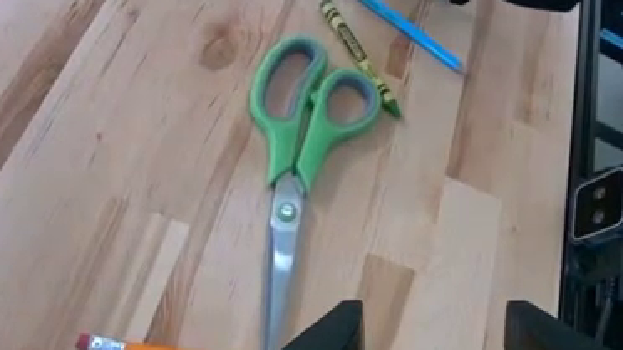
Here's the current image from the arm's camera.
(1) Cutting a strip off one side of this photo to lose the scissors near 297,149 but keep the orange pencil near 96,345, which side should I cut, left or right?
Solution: right
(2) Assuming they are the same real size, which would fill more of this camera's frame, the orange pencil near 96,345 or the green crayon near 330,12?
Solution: the orange pencil
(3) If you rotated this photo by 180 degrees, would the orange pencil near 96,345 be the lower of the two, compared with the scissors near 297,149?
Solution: no
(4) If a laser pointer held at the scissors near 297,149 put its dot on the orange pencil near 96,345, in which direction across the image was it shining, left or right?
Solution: left
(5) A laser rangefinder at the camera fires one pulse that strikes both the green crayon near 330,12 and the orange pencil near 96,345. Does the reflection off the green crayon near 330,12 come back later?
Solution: yes
